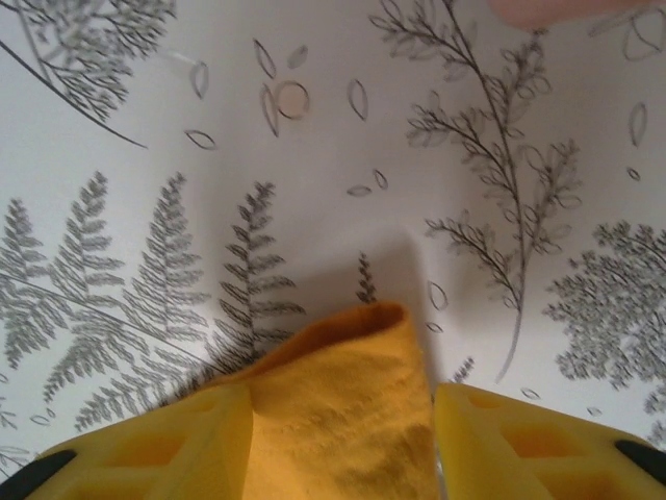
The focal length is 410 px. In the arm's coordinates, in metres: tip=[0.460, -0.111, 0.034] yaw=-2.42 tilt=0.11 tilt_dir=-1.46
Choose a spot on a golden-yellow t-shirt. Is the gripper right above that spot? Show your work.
Golden-yellow t-shirt: pixel (349, 355)
Going straight down, the gripper lands at: (343, 391)
Offset right in the image ≈ 0.001 m
Offset up in the image ≈ 0.009 m
Image right, in the arm's axes = (cos(yaw), sin(yaw)) = (cos(-2.42), sin(-2.42)) = (-0.751, -0.661)
Image up, in the arm's axes = (-sin(yaw), cos(yaw)) = (0.661, -0.751)
Move = offset right · image right + offset up · image up = 0.001 · (-0.751, -0.661) + 0.009 · (0.661, -0.751) = (0.005, -0.007) m
Target = tip + move = (0.460, -0.111) + (0.005, -0.007) = (0.465, -0.118) m
Distance to move = √(0.005² + (-0.007)²) = 0.009 m
Lined up (within 0.02 m)? 0.009 < 0.02, so yes
